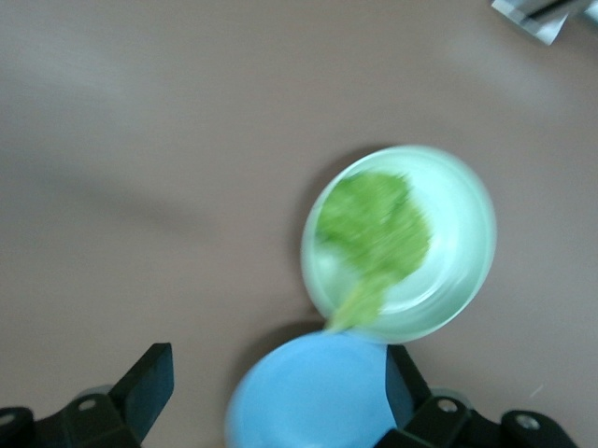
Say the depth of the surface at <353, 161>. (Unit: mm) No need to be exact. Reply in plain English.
365 mm from the camera.
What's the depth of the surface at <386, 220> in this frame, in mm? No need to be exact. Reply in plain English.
Its depth is about 355 mm.
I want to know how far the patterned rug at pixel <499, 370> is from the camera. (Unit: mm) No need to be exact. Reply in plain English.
This image doesn't seem to have a patterned rug in it.
